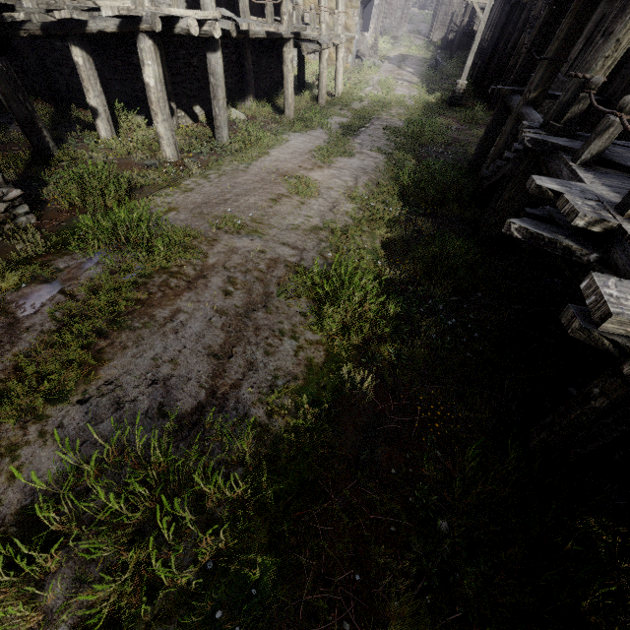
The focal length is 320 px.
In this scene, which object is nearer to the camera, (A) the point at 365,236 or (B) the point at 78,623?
(B) the point at 78,623

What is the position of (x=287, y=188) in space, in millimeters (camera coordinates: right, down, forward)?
(-620, -2897, 7215)

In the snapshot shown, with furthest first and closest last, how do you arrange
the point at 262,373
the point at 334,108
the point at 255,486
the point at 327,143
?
the point at 334,108
the point at 327,143
the point at 262,373
the point at 255,486

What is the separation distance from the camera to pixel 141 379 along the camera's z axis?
3.19 metres

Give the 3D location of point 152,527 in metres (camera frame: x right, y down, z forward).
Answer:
(-1.14, 1.49, 2.21)

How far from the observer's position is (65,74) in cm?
1039

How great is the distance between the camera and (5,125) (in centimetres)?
849

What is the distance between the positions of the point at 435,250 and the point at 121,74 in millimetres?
11025

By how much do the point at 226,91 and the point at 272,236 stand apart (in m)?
10.3

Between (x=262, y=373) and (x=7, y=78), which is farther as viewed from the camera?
(x=7, y=78)

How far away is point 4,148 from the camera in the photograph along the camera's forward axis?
744 centimetres

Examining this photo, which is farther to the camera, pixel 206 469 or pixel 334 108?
pixel 334 108

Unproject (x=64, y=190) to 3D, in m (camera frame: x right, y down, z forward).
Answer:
(-4.78, -2.37, 6.01)

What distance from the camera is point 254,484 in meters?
2.67

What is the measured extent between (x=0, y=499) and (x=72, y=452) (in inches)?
19.1

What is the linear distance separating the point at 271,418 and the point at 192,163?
709cm

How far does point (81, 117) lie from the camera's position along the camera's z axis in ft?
33.3

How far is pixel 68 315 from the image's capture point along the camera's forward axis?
3691mm

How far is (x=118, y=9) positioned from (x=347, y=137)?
24.3 feet

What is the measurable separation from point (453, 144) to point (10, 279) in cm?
1449

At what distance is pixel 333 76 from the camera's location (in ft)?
72.3

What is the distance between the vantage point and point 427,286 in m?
5.24

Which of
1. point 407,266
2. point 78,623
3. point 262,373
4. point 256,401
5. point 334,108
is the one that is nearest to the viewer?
point 78,623
